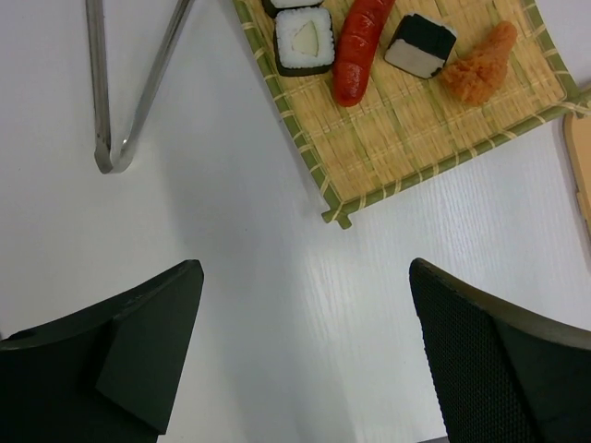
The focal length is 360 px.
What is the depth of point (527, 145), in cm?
29.3
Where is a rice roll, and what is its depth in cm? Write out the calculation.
Position in the image: (302, 37)
Edge pixels: (274, 45), (333, 39)
Span in the image = √((333 - 274)² + (45 - 39)²) = 59 px
True span ≈ 4.2 cm
Distance = focal length × true span / span in the image = 360 × 4.2 / 59 = 25.6 cm
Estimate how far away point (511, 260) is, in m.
0.303
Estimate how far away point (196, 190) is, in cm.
29.1
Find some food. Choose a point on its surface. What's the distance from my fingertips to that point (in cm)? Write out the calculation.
Where the fingertips would meet: pixel (302, 268), depth ≈ 14.9 cm
Food: pixel (366, 18), depth ≈ 24.8 cm
Ahead = object depth - fingertip depth = 24.8 - 14.9 = 9.9 cm
Right of the fingertips ≈ 4.5 cm
Down from the fingertips ≈ -16.0 cm
Straight-line distance = √(ahead² + right² + down²) = √(9.9² + 4.5² + (-16.0)²) = 19.3 cm
